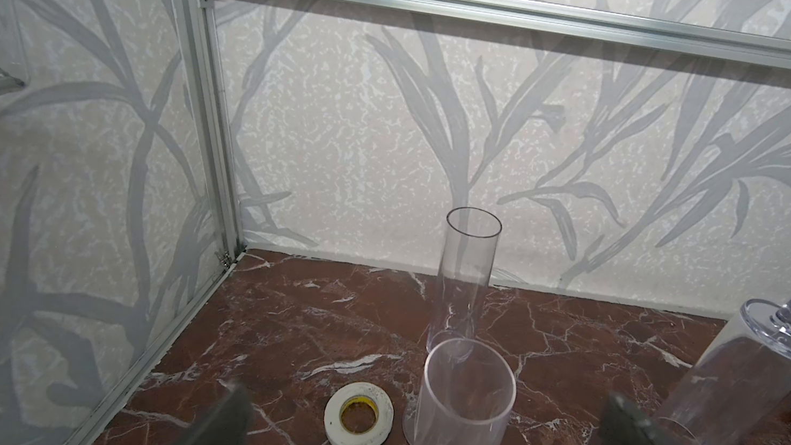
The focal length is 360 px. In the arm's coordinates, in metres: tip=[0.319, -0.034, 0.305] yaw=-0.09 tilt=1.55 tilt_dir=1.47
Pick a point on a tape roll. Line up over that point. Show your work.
Tape roll: pixel (359, 417)
Going straight down, the gripper lands: below the picture
Error right in the picture ≈ -0.023 m
Error up in the picture ≈ 0.194 m
Picture right, in the arm's axes = (cos(yaw), sin(yaw)) = (cos(-0.09), sin(-0.09)) = (0.996, -0.090)
Picture up, in the arm's axes = (-sin(yaw), cos(yaw)) = (0.090, 0.996)
Move = error right × picture right + error up × picture up = -0.023 × (0.996, -0.090) + 0.194 × (0.090, 0.996) = (-0.005, 0.195) m
Goal = tip + move = (0.319, -0.034) + (-0.005, 0.195) = (0.314, 0.161) m
Distance to move = √((-0.005)² + 0.195²) = 0.195 m
Lined up already (within 0.02 m)? 0.195 ≥ 0.02, so no
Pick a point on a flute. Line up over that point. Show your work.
Flute: pixel (460, 419)
Going straight down, the gripper lands: below the picture
Error right in the picture ≈ 0.035 m
Error up in the picture ≈ 0.060 m
Picture right, in the arm's axes = (cos(yaw), sin(yaw)) = (cos(-0.09), sin(-0.09)) = (0.996, -0.090)
Picture up, in the arm's axes = (-sin(yaw), cos(yaw)) = (0.090, 0.996)
Move = error right × picture right + error up × picture up = 0.035 × (0.996, -0.090) + 0.060 × (0.090, 0.996) = (0.040, 0.057) m
Goal = tip + move = (0.319, -0.034) + (0.040, 0.057) = (0.359, 0.023) m
Distance to move = √(0.040² + 0.057²) = 0.070 m
Lined up already (within 0.02 m)? 0.070 ≥ 0.02, so no
